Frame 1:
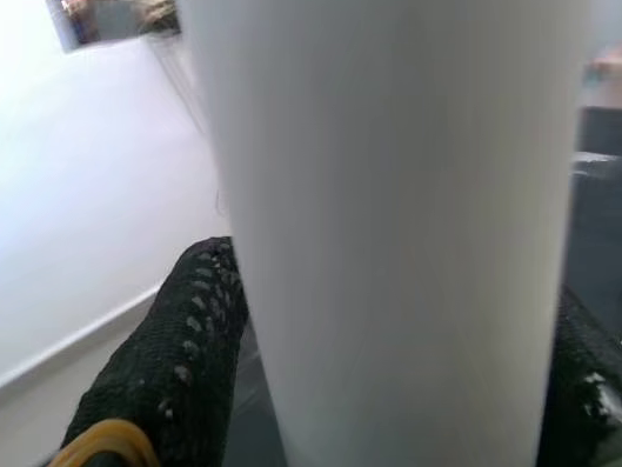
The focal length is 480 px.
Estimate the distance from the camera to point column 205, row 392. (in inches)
Roughly 2.4 inches.
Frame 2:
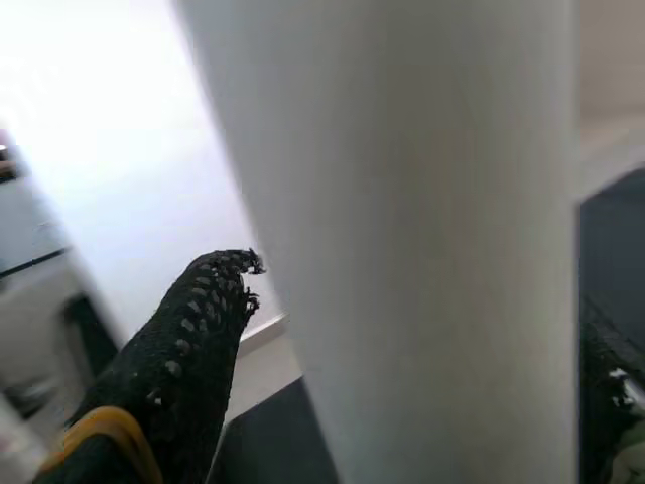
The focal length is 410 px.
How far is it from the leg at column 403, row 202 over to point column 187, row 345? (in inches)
Roughly 1.7 inches.
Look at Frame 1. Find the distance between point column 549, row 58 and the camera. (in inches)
Roughly 1.7 inches.
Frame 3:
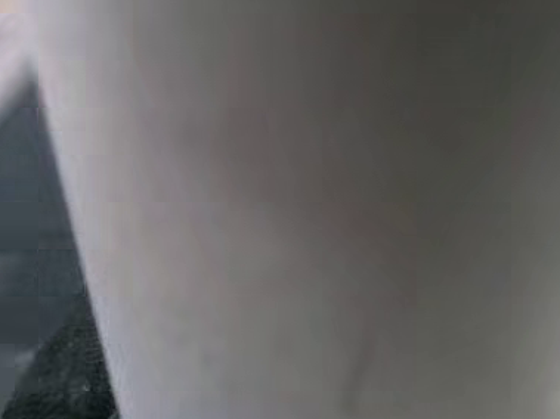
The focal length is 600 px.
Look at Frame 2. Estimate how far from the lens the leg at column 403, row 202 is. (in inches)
Roughly 1.6 inches.
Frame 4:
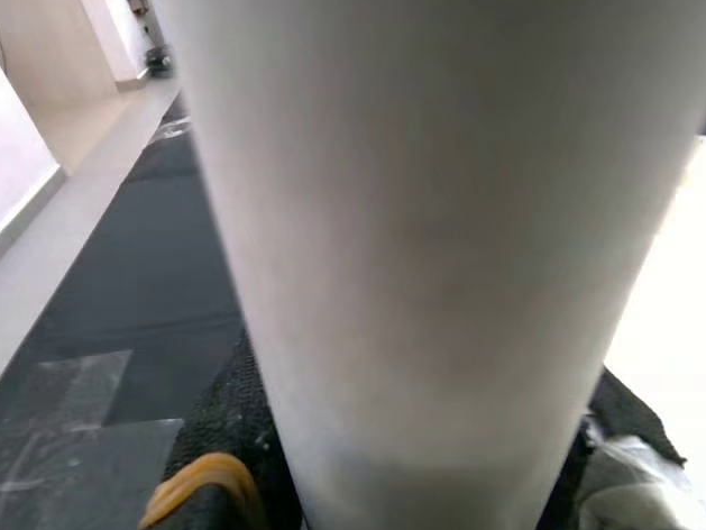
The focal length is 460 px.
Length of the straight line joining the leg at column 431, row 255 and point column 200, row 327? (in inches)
Roughly 9.2 inches.
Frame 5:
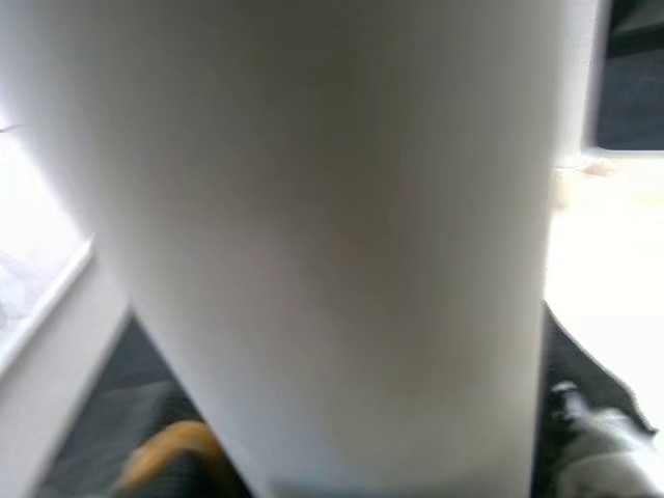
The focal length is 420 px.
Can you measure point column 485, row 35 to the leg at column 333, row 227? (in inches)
Roughly 0.8 inches.
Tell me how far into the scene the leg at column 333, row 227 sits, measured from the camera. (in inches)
Roughly 1.6 inches.
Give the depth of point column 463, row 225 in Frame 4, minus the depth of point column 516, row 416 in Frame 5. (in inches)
-0.9 inches.
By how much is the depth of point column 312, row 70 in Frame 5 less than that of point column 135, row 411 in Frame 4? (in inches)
7.1 inches.
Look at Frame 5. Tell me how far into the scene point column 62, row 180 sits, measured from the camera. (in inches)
Roughly 1.7 inches.
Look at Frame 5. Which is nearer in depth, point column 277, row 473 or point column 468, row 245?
Point column 468, row 245.
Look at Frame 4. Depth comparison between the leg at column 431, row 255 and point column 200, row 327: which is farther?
Point column 200, row 327.
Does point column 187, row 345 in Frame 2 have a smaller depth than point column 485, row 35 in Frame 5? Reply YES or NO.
NO.
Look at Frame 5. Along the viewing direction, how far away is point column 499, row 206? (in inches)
Roughly 1.7 inches.
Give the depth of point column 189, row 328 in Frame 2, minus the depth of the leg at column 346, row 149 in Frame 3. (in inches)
0.9 inches.
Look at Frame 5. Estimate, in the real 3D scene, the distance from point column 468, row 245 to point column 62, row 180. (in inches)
Roughly 1.7 inches.
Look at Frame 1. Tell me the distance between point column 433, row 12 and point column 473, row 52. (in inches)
Roughly 0.2 inches.
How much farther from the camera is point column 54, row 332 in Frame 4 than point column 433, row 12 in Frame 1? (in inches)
8.9 inches.
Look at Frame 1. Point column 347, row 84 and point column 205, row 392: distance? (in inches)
Roughly 1.7 inches.
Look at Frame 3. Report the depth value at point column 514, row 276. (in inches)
Roughly 1.9 inches.
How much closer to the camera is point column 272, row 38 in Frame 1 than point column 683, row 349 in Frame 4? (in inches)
5.7 inches.
